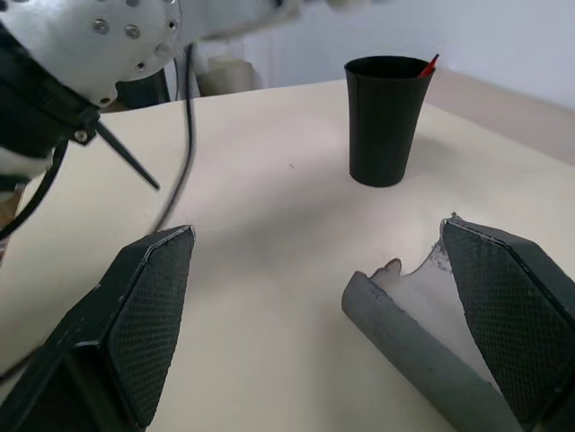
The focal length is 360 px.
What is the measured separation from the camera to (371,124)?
325 millimetres

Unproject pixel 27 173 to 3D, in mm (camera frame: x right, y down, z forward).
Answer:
(-132, -22, 182)

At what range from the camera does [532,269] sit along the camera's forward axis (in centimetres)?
6.8

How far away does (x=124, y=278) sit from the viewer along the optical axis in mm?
67

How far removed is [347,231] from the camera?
30.7 centimetres

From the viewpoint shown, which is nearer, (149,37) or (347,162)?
(149,37)

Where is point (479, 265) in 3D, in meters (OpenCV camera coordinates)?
(0.046, 0.012, 0.083)

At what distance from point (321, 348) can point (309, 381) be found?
2.2 centimetres

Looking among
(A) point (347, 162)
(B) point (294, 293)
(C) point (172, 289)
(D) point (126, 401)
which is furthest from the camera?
(A) point (347, 162)

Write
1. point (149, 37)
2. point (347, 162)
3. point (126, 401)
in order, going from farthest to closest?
1. point (347, 162)
2. point (149, 37)
3. point (126, 401)

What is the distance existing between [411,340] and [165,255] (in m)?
0.164

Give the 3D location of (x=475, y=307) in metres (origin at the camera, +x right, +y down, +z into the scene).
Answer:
(0.046, 0.022, 0.084)

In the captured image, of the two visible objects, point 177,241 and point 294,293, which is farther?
point 294,293

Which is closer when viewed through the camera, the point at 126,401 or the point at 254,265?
the point at 126,401

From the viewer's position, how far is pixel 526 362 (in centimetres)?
6.7

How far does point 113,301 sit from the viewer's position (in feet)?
0.204

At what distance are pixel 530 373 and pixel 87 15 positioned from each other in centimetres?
18.7

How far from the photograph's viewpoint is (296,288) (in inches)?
10.06

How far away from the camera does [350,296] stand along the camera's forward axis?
222mm

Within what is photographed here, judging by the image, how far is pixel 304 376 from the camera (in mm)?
202

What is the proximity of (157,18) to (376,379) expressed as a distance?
21.5 centimetres
